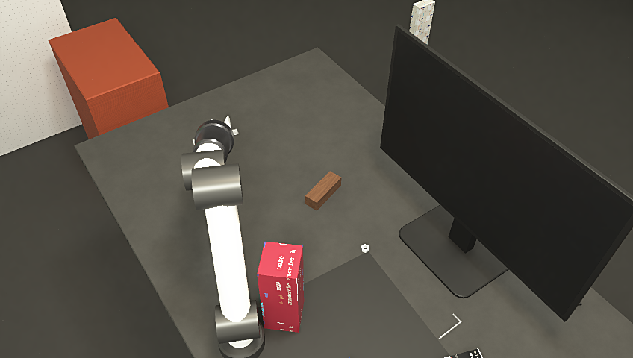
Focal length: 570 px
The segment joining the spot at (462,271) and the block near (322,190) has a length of 0.37 m.
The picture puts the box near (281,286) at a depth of 1.03 m.
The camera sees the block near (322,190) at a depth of 1.38 m.
